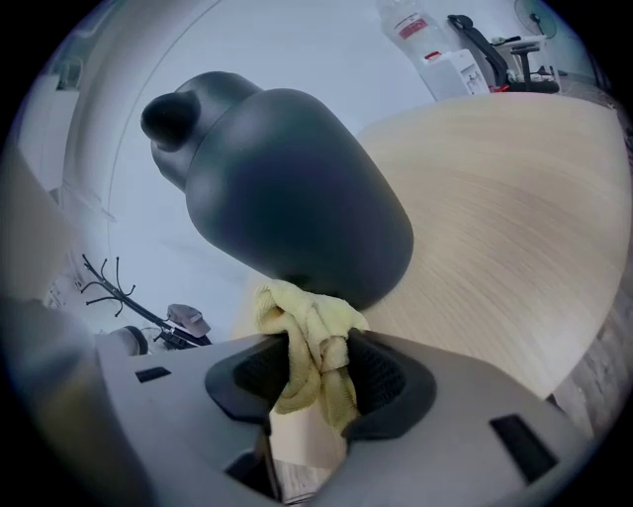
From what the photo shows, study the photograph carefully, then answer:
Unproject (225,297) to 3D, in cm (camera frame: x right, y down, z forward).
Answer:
(-85.6, 38.5, 123.1)

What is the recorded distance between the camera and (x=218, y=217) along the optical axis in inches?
2.81

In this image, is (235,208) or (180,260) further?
(180,260)

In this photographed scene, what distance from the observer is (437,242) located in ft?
0.390

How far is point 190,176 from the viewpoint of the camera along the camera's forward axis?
0.065 meters

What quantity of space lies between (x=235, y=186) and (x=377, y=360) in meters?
0.116

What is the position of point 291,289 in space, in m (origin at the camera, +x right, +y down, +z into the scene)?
(-0.019, 0.023, 0.101)

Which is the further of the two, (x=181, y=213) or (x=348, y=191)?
(x=181, y=213)

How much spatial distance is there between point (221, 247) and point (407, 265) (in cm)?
15.1

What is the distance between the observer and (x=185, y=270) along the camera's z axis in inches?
41.43

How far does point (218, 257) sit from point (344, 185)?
1.261 metres

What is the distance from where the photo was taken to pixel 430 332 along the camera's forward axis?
8.7cm

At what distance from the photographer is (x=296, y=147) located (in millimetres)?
61

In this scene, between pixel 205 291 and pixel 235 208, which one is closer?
pixel 235 208

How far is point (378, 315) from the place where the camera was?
5.08 inches

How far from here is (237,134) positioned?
0.053 meters

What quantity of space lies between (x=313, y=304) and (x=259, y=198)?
0.242 ft

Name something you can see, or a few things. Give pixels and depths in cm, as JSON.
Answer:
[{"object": "bunched yellow cloth", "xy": [309, 331], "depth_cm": 9.5}, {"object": "black kettle", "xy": [297, 197], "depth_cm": 7.2}]
